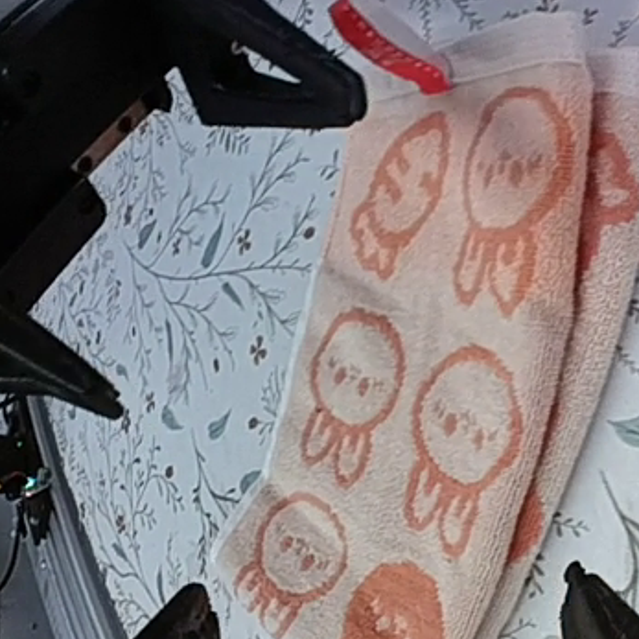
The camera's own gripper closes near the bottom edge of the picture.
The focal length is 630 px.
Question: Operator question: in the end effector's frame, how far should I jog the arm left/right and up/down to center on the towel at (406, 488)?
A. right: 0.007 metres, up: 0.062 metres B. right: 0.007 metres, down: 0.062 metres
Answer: B.

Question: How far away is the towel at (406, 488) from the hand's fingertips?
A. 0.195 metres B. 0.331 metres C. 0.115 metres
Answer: C.

